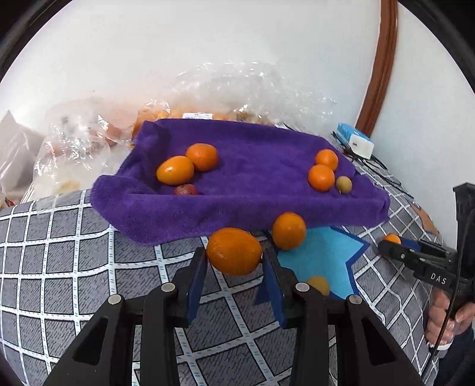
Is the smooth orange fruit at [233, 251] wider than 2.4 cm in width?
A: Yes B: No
A
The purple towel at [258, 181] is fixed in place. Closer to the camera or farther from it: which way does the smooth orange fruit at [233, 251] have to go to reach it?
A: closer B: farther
B
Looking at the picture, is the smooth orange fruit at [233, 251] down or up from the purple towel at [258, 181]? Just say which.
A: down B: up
A
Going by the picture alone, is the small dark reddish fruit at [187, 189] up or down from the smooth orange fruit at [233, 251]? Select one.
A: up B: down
A
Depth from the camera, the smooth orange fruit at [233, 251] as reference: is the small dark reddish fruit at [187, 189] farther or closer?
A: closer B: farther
B
